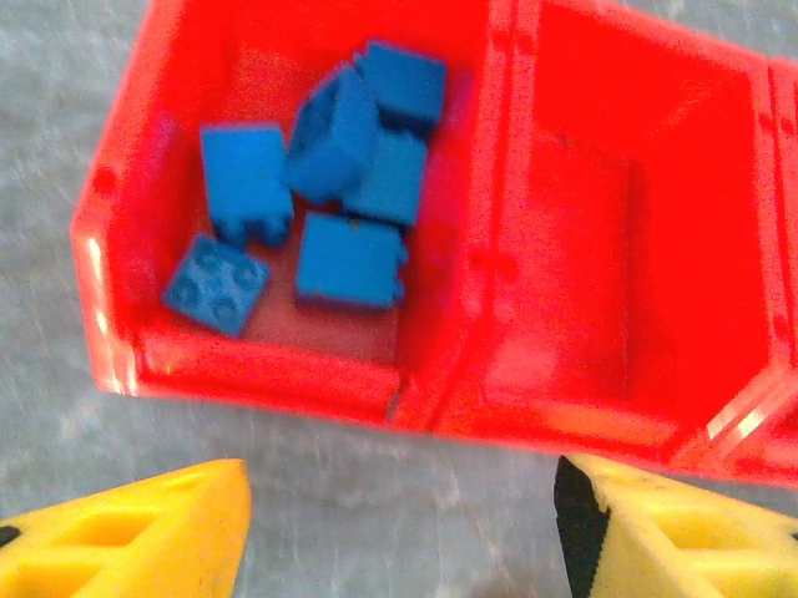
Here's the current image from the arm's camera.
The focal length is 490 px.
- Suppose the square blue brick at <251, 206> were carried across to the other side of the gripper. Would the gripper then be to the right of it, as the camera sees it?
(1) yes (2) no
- (2) no
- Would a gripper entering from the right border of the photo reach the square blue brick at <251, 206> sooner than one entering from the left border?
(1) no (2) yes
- (1) no
